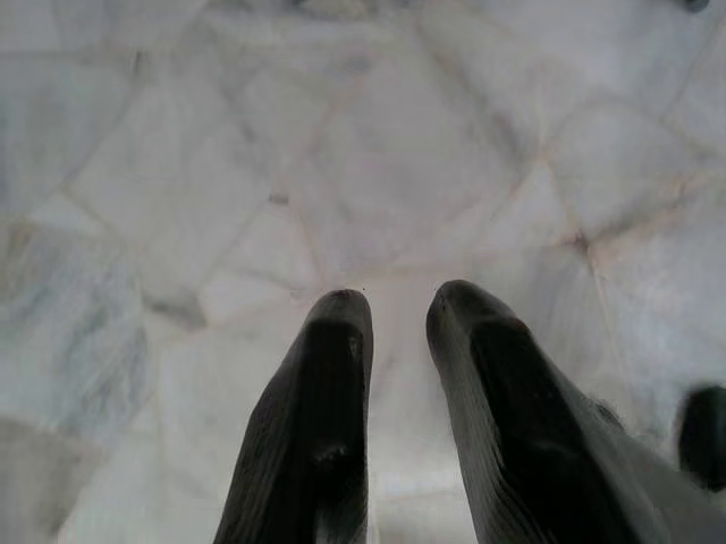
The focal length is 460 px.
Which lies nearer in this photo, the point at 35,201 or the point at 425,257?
the point at 425,257

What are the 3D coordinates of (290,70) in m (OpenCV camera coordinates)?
(-0.137, -0.366, 0.830)

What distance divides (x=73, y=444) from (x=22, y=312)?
0.264 m

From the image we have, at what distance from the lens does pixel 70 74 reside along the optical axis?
87.4cm

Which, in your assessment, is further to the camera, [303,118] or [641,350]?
[303,118]

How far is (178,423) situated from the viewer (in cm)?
73.5

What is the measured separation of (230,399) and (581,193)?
62.5 cm

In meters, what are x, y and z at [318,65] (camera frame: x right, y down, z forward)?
(-0.087, -0.374, 0.825)

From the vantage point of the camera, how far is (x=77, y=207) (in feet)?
2.783

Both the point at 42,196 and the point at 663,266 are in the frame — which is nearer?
the point at 663,266

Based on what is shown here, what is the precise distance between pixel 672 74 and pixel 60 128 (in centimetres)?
106.7

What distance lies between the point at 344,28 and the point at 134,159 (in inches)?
17.85

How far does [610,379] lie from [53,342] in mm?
916

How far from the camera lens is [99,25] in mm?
877

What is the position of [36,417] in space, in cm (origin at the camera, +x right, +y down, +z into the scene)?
(-57.4, 25.3, 79.6)

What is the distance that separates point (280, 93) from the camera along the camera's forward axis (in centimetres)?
82.4

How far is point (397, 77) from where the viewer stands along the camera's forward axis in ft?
2.573

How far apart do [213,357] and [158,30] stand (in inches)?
24.75

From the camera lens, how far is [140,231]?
32.40 inches

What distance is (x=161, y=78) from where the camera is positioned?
85.3 centimetres

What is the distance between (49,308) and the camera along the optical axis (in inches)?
32.56
